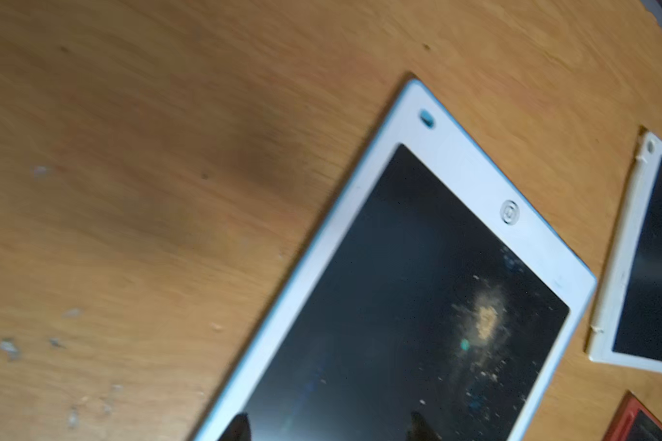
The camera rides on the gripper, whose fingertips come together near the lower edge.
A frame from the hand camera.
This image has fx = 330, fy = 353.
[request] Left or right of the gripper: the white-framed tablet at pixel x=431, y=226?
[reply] right
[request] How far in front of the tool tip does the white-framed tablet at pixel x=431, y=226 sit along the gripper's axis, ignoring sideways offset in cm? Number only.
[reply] 10.4
